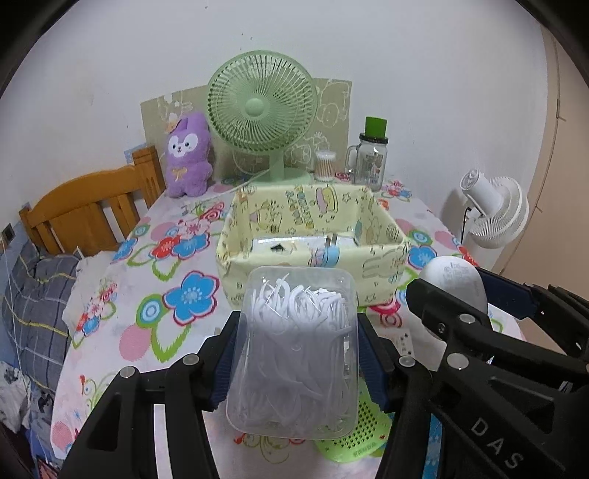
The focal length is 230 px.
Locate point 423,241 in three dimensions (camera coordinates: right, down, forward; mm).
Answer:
(240, -30, 380)

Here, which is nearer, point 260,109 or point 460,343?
point 460,343

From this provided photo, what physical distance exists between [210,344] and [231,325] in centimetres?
1.7

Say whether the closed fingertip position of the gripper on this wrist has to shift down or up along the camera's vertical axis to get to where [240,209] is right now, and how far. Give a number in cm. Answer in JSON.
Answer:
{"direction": "up", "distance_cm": 10.2}

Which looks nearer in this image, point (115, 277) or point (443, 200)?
point (115, 277)

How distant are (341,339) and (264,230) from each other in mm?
272

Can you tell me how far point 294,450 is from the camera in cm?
15.0

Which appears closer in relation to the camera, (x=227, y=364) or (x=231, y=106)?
(x=227, y=364)

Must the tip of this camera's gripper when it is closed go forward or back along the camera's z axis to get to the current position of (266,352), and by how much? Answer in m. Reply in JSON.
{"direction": "back", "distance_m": 0.033}

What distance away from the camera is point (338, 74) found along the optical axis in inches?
17.83

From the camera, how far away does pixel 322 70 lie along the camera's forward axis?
443 mm

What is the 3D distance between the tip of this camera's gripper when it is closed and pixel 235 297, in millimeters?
125

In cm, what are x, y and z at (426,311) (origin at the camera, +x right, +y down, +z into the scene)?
(5.7, 2.4, 8.7)

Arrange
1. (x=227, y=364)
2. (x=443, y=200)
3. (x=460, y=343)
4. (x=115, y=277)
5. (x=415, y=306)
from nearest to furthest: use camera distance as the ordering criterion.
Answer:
(x=460, y=343) < (x=227, y=364) < (x=415, y=306) < (x=115, y=277) < (x=443, y=200)

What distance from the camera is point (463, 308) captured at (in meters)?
0.074

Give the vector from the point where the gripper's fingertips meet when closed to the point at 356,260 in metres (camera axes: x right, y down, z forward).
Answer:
(0.057, -0.032, 0.081)

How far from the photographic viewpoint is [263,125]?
355 mm

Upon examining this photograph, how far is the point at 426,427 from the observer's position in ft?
0.135

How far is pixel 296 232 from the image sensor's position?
358mm

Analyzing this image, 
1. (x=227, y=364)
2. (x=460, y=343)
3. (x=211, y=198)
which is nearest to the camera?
(x=460, y=343)

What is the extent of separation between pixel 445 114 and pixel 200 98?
2.476 ft

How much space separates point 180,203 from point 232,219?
339 mm

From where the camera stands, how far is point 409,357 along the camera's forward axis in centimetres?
7.2

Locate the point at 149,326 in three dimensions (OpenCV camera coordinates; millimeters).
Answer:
(-197, 92, 245)

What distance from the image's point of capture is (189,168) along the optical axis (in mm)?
486

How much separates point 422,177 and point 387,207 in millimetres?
345

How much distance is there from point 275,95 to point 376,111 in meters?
0.369
